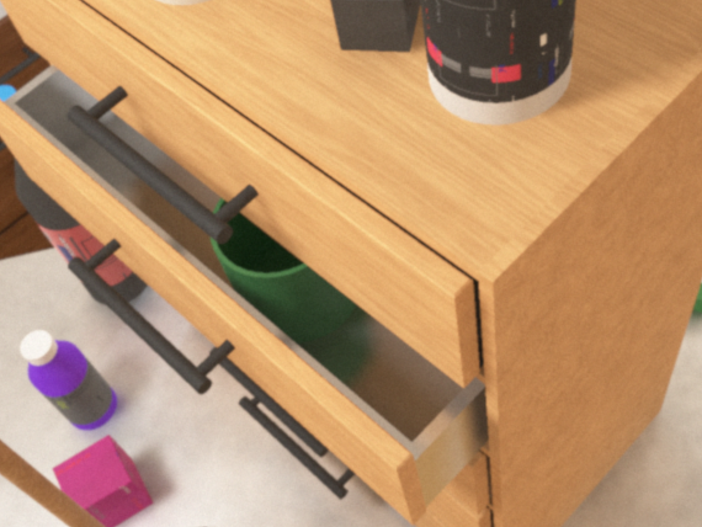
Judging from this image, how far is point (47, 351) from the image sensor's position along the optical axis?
868 millimetres

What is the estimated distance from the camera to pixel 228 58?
48.7 cm

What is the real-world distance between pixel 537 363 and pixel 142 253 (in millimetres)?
252

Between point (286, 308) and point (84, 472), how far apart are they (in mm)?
396

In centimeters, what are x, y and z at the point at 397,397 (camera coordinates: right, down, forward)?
(2.9, 8.4, 59.5)

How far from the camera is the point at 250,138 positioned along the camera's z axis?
469 mm

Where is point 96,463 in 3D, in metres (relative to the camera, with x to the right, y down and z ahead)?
(-0.238, 0.187, 0.883)

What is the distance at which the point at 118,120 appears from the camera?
0.760 meters

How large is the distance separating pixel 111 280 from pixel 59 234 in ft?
0.315

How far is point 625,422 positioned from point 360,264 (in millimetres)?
424

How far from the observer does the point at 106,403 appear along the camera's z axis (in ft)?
3.162

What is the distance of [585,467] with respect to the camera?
2.559 feet

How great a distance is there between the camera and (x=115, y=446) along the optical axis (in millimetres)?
892

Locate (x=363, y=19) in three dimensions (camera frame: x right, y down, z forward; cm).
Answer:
(0.6, -11.8, 45.6)

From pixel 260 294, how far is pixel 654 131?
25.4 cm

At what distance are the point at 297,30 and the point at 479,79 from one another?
0.395 ft

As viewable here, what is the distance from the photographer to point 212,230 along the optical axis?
49.4 centimetres

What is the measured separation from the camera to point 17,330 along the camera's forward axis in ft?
3.467
